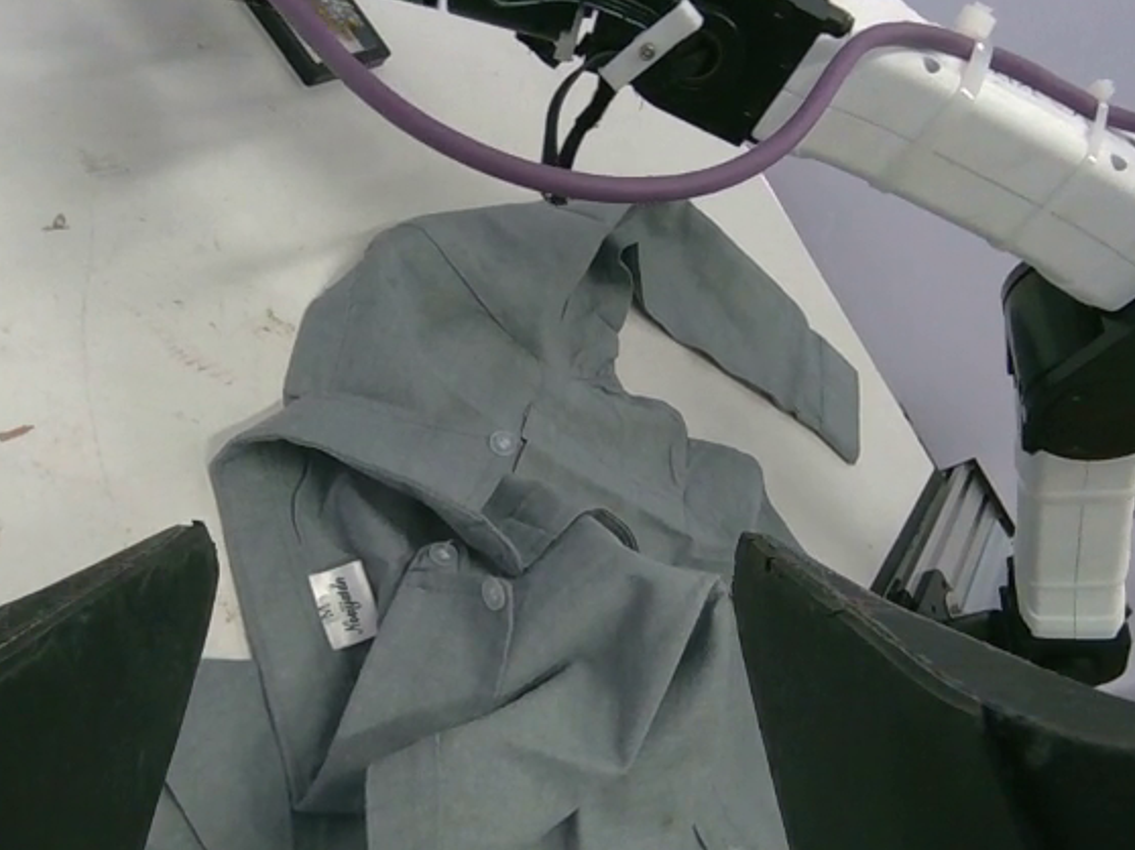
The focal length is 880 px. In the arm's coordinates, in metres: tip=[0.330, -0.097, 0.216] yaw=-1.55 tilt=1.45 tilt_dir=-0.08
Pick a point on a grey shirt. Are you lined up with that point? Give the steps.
Grey shirt: pixel (472, 757)
Going straight down, the gripper lands at: (89, 737)
Error right in the image: about 0.099 m
Error up in the image: about -0.004 m
Image right, in the arm's axes = (cos(yaw), sin(yaw)) = (cos(-1.55), sin(-1.55)) = (0.021, -1.000)
Image up, in the arm's axes = (-sin(yaw), cos(yaw)) = (1.000, 0.021)
Move = error right * image right + error up * image up = 0.099 * (0.021, -1.000) + (-0.004) * (1.000, 0.021) = (-0.002, -0.099) m
Goal = tip + move = (0.330, -0.097) + (-0.002, -0.099) = (0.328, -0.196) m
Length of the move = sqrt((-0.002)^2 + (-0.099)^2) = 0.099 m
Lined up (within 0.02 m)? 0.099 >= 0.02, so no
